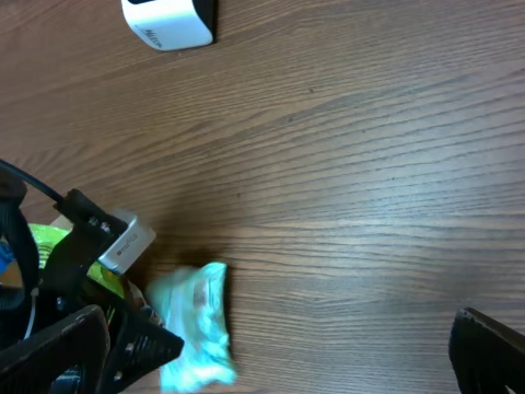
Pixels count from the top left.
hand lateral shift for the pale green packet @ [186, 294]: 0.097 metres left
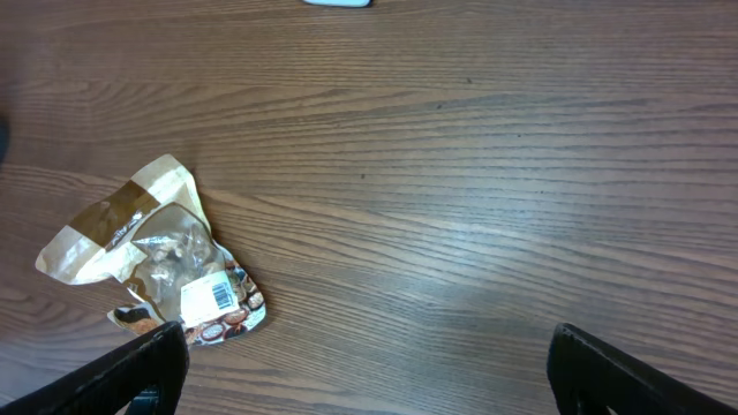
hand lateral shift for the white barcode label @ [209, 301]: 0.148 metres left
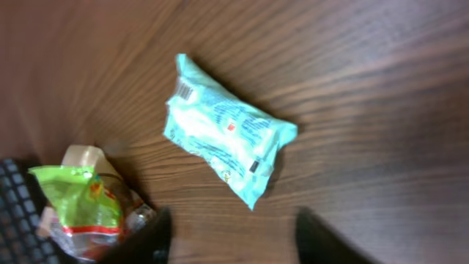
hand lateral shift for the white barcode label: 0.042 metres left
